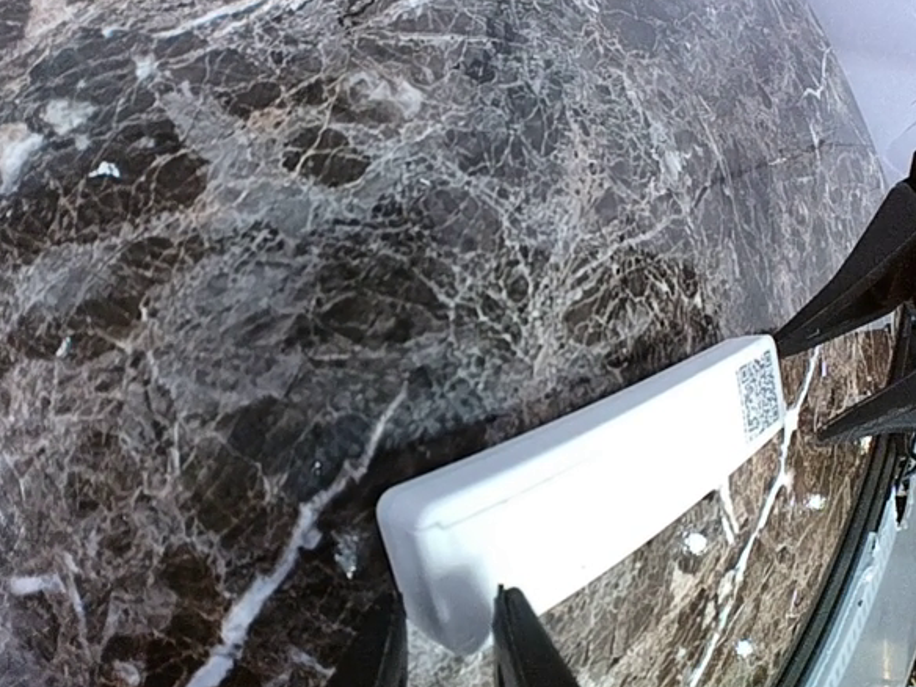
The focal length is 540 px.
Along where the gripper points, the separation between its tips and the remote located at 609,466 is 0.030 m.
I need to move sideways to line up with the remote located at 609,466, and the move is 0.036 m to the right.
The tool-frame vertical offset from the gripper line to the remote located at 609,466 comes out to 0.012 m up.
